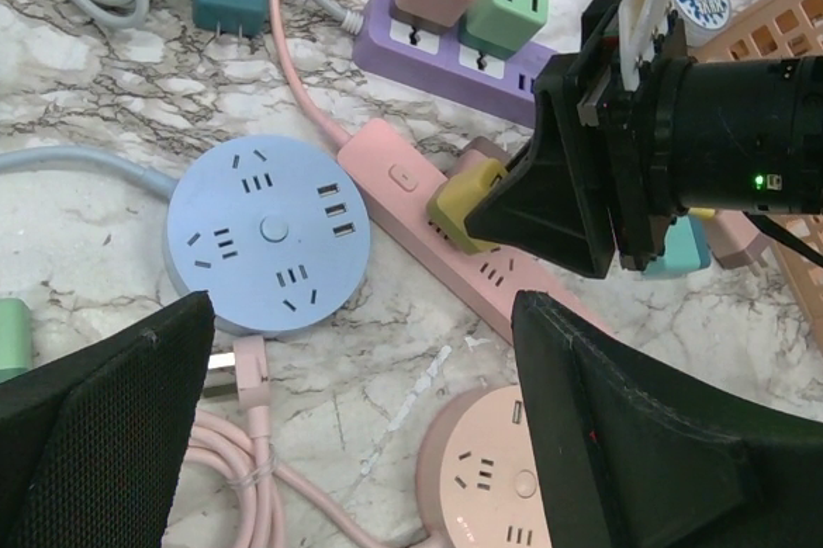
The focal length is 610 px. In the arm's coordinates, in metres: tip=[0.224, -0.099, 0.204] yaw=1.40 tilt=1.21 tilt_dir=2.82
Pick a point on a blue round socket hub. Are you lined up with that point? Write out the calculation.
Blue round socket hub: at (269, 221)
Going straight down, the gripper lands at: (251, 363)
Gap right in the image ≈ 0.006 m
Gap up in the image ≈ 0.074 m
Image right, in the arm's axes = (cos(yaw), sin(yaw)) = (cos(1.40), sin(1.40)) = (0.170, 0.985)
Image up, in the arm's axes = (-sin(yaw), cos(yaw)) = (-0.985, 0.170)
Move = gap right × image right + gap up × image up = 0.006 × (0.170, 0.985) + 0.074 × (-0.985, 0.170) = (-0.072, 0.018) m
Goal = tip + move = (0.224, -0.099) + (-0.072, 0.018) = (0.152, -0.081) m
Distance to move = √((-0.072)² + 0.018²) = 0.074 m
Lined up (within 0.02 m)? 0.074 ≥ 0.02, so no
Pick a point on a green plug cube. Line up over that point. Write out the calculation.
Green plug cube: at (504, 20)
Going straight down, the gripper lands at: (251, 363)
Gap right in the image ≈ 0.135 m
Gap up in the image ≈ 0.207 m
Image right, in the arm's axes = (cos(yaw), sin(yaw)) = (cos(1.40), sin(1.40)) = (0.170, 0.985)
Image up, in the arm's axes = (-sin(yaw), cos(yaw)) = (-0.985, 0.170)
Move = gap right × image right + gap up × image up = 0.135 × (0.170, 0.985) + 0.207 × (-0.985, 0.170) = (-0.181, 0.168) m
Goal = tip + move = (0.224, -0.099) + (-0.181, 0.168) = (0.043, 0.069) m
Distance to move = √((-0.181)² + 0.168²) = 0.247 m
Lined up already (within 0.02 m)? 0.247 ≥ 0.02, so no
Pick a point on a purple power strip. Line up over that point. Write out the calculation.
Purple power strip: at (422, 59)
Going straight down, the gripper lands at: (251, 363)
Gap right in the image ≈ 0.096 m
Gap up in the image ≈ 0.192 m
Image right, in the arm's axes = (cos(yaw), sin(yaw)) = (cos(1.40), sin(1.40)) = (0.170, 0.985)
Image up, in the arm's axes = (-sin(yaw), cos(yaw)) = (-0.985, 0.170)
Move = gap right × image right + gap up × image up = 0.096 × (0.170, 0.985) + 0.192 × (-0.985, 0.170) = (-0.173, 0.127) m
Goal = tip + move = (0.224, -0.099) + (-0.173, 0.127) = (0.051, 0.028) m
Distance to move = √((-0.173)² + 0.127²) = 0.215 m
Lined up already (within 0.02 m)? 0.215 ≥ 0.02, so no
